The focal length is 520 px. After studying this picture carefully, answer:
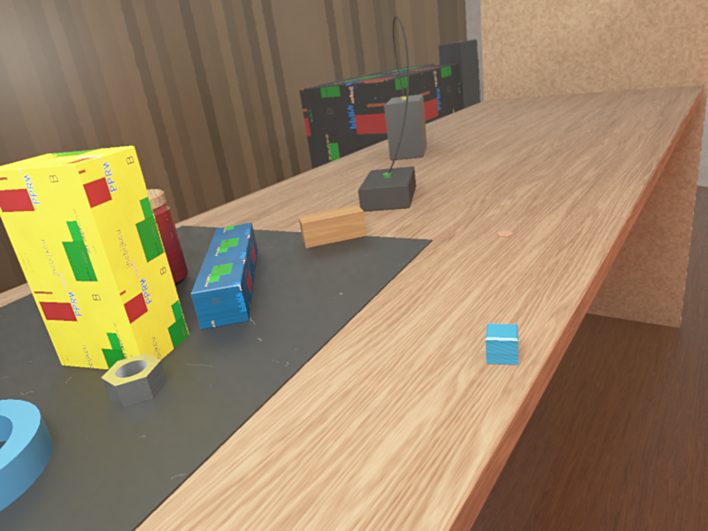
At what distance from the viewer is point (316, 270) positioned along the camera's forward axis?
1.958ft

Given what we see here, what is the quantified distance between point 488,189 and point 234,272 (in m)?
0.459

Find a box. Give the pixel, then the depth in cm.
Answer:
(227,278), 50.4 cm

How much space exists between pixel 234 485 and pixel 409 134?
0.897 m

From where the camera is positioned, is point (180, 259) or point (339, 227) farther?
point (339, 227)

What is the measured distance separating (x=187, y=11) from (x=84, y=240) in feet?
11.061

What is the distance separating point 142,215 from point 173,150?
3.249 m

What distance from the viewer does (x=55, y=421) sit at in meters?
0.390

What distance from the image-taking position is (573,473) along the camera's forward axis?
129.3 cm

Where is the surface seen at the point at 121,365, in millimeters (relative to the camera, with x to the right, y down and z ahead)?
(-185, 79, 414)

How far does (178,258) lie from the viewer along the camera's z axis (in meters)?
0.605

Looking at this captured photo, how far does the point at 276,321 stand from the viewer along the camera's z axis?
0.492 metres

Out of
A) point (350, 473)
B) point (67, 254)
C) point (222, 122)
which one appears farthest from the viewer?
point (222, 122)

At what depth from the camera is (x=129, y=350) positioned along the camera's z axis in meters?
0.432

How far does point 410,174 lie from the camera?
817 millimetres

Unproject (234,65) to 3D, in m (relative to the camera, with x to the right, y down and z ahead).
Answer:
(-0.799, -1.346, 3.492)

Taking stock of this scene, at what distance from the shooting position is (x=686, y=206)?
65.20 inches

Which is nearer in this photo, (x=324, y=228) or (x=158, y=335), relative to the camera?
(x=158, y=335)
